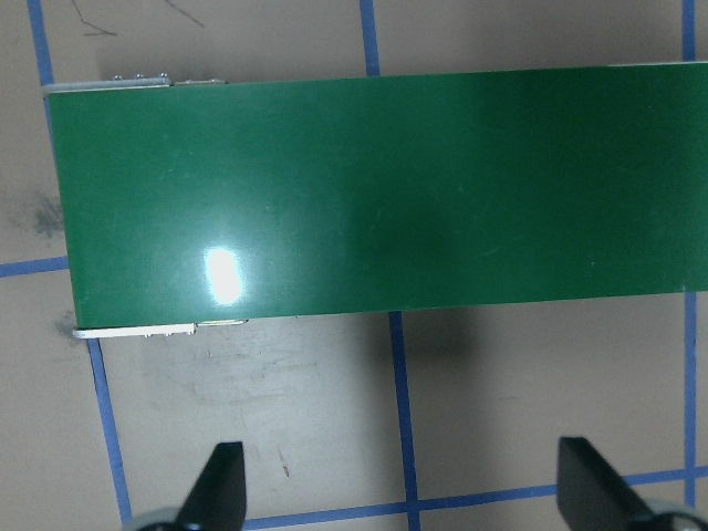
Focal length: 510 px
What's the z-distance of the point at [511, 126] from the camera?
A. 333 millimeters B. 238 millimeters
A. 333 millimeters
What's the range from the camera to the point at [321, 396]?
A. 105 millimeters B. 845 millimeters C. 422 millimeters D. 210 millimeters
C. 422 millimeters
Is the point at [321, 69] less than 200 millimeters out from the lens?
A. Yes B. No
B. No
Is the point at [71, 407] set back farther from the camera than the point at [350, 198]?
A. No B. Yes
B. Yes
Between the point at [71, 407] and the point at [511, 126], what's the distance?
A. 402 millimeters B. 652 millimeters
A. 402 millimeters
